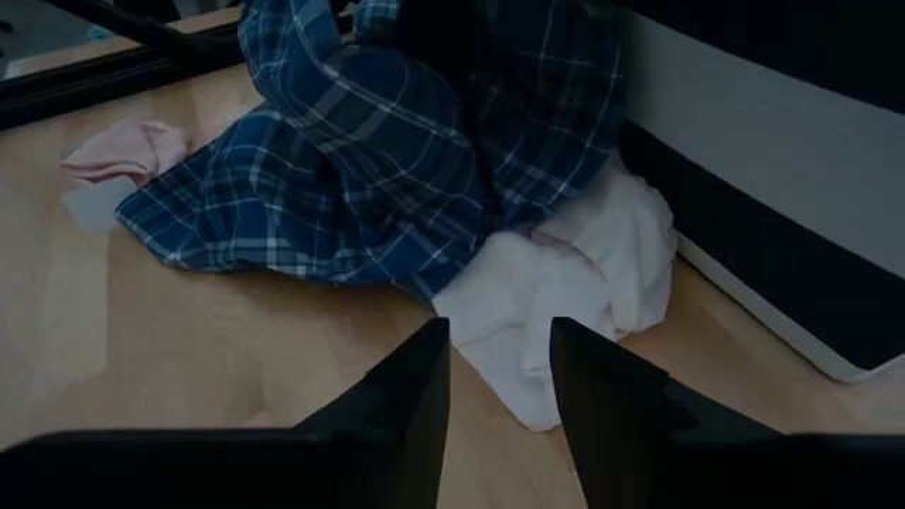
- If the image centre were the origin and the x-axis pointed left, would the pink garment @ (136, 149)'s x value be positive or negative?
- positive
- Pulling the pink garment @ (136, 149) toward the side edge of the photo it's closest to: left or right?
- left
